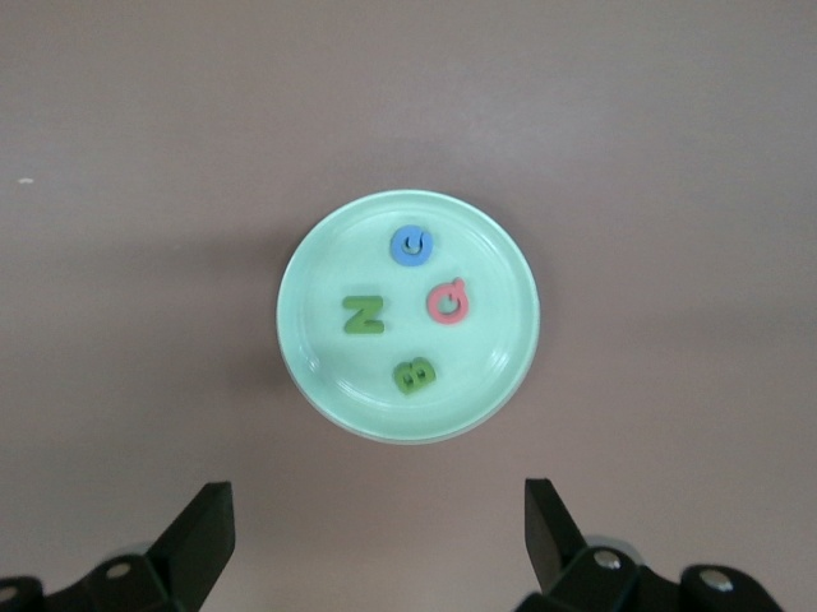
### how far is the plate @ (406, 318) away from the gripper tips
About 24.1 centimeters

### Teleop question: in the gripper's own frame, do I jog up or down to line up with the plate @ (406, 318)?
Up

